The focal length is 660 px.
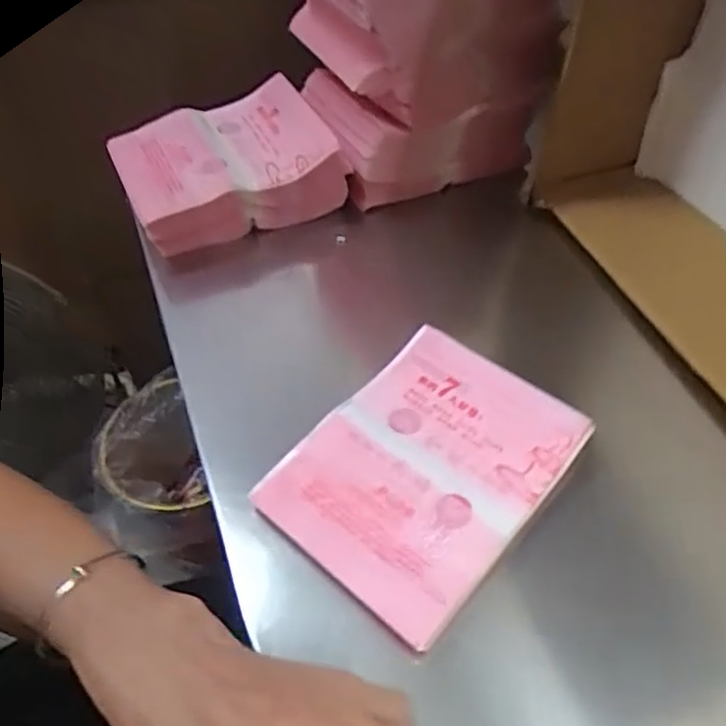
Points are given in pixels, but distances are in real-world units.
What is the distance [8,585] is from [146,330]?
0.683 m

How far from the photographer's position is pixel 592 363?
548 millimetres

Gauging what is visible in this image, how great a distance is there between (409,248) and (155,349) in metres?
0.554

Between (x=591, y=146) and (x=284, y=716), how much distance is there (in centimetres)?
60.8

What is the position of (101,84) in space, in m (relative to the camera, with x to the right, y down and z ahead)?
(-0.303, -0.322, 0.767)

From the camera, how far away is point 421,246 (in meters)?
0.565

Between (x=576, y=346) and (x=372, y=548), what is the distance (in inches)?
11.32

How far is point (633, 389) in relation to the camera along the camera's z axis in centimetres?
52.7

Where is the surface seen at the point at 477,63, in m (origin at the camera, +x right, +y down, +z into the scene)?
(0.084, -0.221, 0.489)

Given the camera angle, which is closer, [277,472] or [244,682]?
[244,682]

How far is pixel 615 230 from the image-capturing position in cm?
52.1

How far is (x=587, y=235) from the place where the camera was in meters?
0.530

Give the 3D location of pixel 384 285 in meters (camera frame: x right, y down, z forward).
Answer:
(0.019, -0.068, 0.585)

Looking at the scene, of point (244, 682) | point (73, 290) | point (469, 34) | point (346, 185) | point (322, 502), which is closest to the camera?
point (244, 682)

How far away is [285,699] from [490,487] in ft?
0.548

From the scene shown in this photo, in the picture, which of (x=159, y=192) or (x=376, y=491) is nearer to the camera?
(x=376, y=491)

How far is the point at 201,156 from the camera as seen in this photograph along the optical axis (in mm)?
510

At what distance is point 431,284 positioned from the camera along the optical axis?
1.891ft

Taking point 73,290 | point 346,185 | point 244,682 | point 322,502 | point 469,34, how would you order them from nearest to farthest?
point 244,682 < point 322,502 < point 469,34 < point 346,185 < point 73,290

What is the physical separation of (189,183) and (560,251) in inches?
11.27

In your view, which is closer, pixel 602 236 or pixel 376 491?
pixel 376 491

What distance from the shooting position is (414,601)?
332mm

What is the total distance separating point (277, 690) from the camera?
0.867 feet
